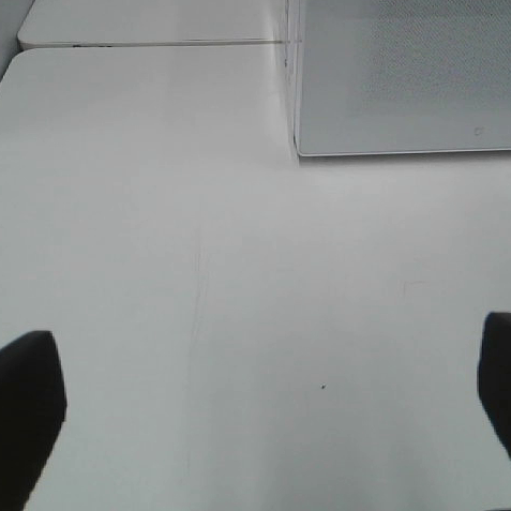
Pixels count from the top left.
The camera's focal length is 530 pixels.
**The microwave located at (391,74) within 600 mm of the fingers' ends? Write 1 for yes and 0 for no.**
1

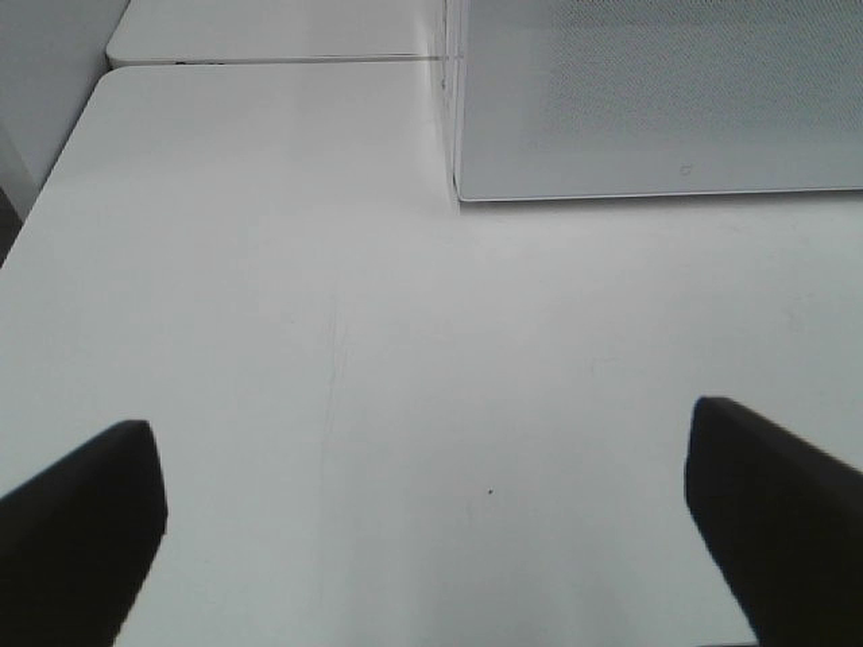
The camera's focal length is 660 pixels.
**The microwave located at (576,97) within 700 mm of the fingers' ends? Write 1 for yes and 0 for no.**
1

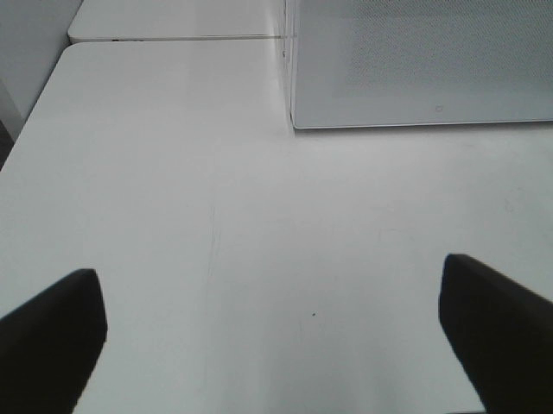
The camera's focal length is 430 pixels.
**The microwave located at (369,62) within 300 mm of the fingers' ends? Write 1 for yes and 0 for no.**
0

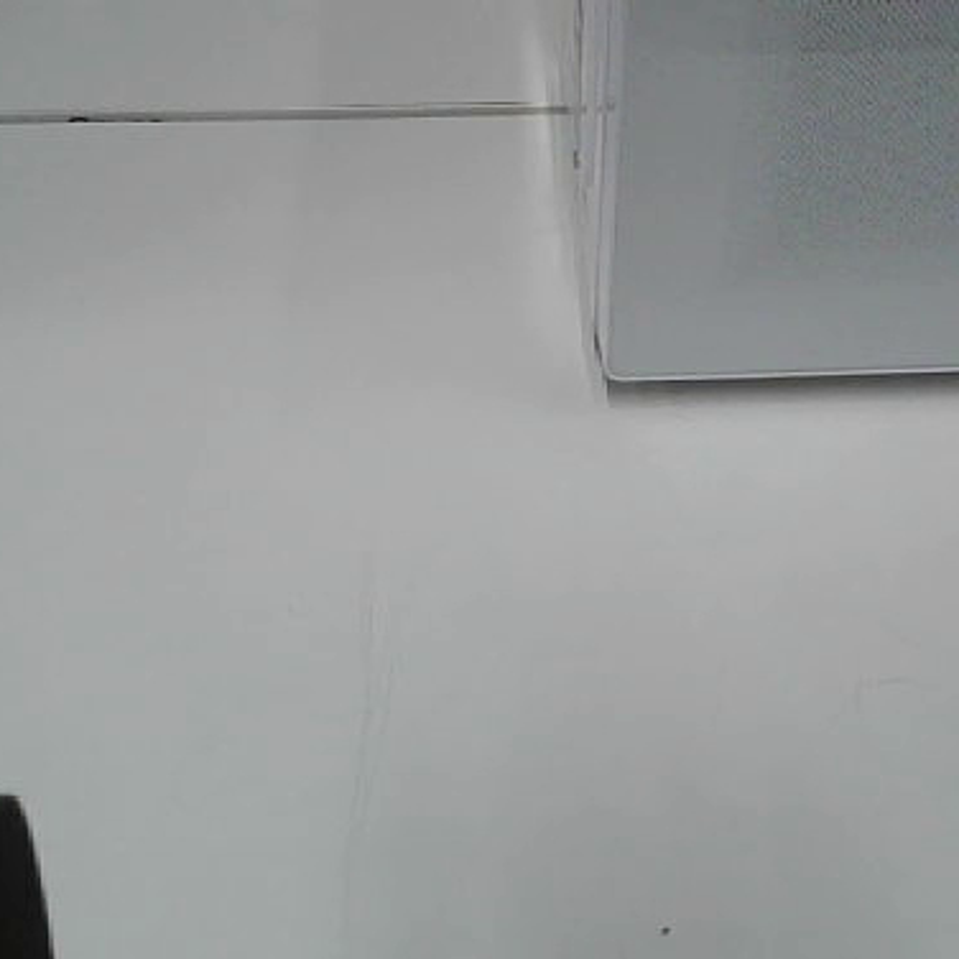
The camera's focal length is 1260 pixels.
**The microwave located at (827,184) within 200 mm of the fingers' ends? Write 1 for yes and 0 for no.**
0

